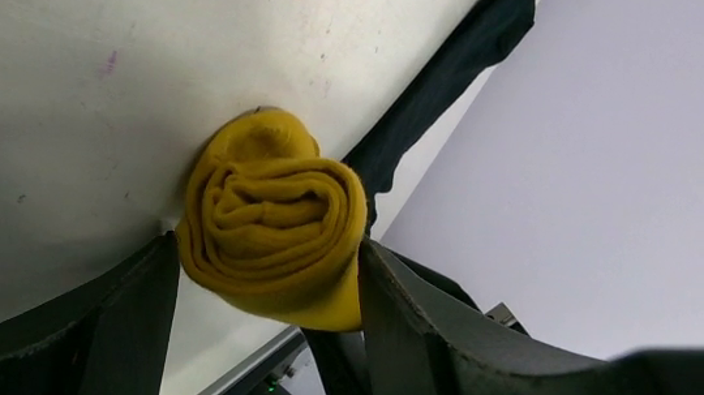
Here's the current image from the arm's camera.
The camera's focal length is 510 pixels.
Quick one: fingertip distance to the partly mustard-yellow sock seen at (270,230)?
Around 21 millimeters
